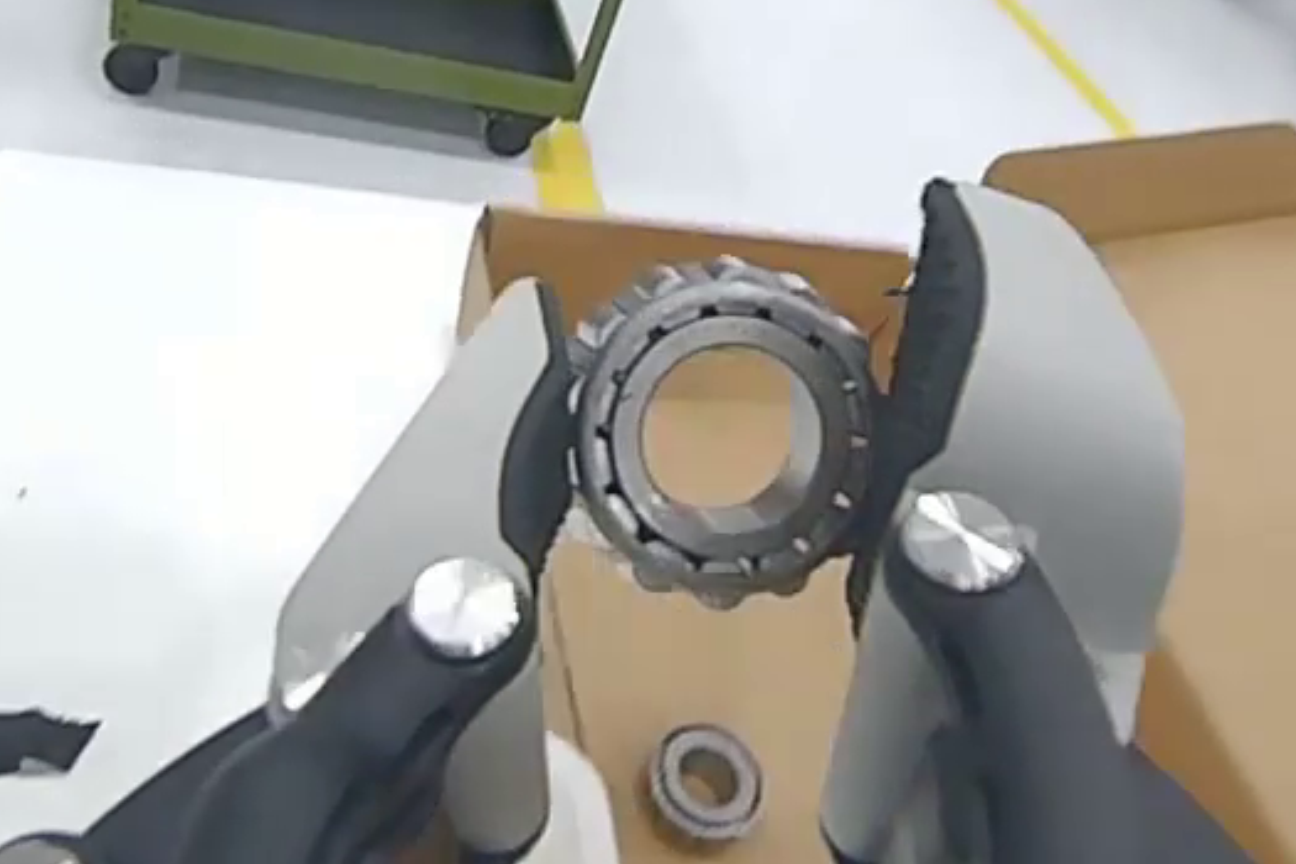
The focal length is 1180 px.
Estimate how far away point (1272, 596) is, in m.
0.42
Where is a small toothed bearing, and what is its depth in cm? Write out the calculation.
Position in the image: (749, 549)
Edges: (722, 260), (728, 605)
Span in pixels = √((728 - 722)² + (605 - 260)²) = 345 px
True span ≈ 3.5 cm
Depth = focal length · true span / span in pixels = 1180 · 3.5 / 345 = 12.0 cm
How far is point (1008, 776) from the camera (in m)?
0.07
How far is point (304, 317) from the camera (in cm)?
50.5
